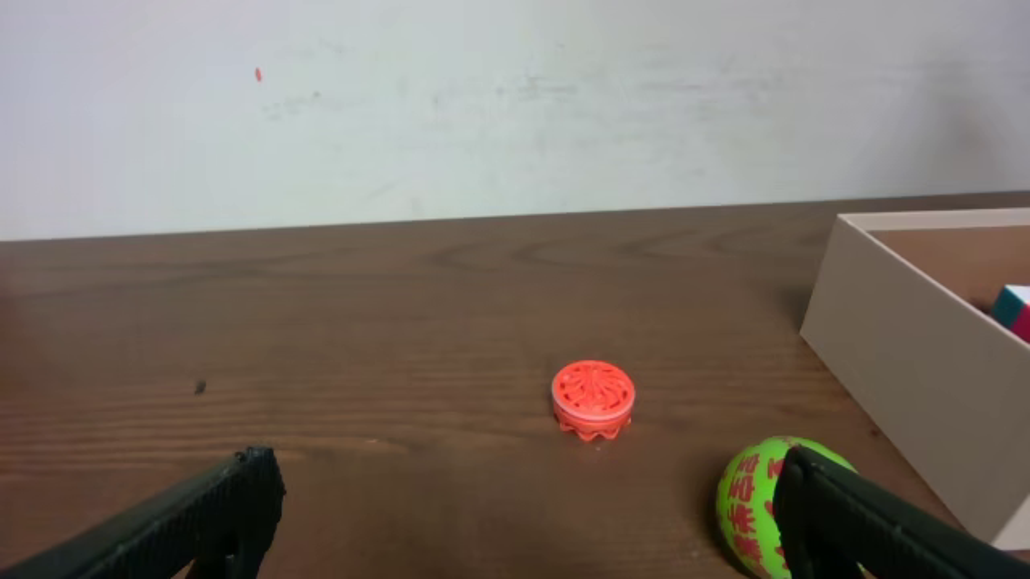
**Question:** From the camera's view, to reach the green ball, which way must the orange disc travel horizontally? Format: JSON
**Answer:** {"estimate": "right"}

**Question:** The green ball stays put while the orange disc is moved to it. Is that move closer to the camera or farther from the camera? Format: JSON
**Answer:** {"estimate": "closer"}

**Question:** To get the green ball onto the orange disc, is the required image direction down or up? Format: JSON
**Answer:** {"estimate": "up"}

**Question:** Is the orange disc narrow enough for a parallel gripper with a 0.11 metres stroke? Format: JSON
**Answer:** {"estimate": true}

